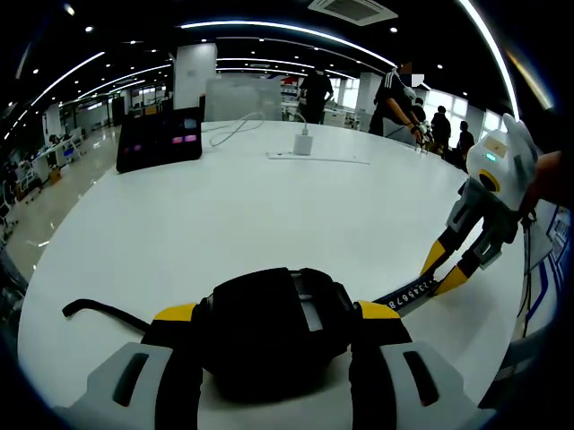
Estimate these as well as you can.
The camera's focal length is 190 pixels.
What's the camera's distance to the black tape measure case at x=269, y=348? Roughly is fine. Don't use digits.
seven centimetres
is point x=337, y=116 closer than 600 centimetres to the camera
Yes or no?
yes
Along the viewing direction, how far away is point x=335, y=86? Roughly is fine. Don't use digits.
five hundred four centimetres
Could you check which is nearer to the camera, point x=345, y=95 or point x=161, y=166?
point x=161, y=166
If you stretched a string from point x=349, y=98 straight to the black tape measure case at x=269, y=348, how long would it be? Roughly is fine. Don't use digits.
six hundred fifty-eight centimetres
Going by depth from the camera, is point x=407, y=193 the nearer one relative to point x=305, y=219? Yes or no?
no
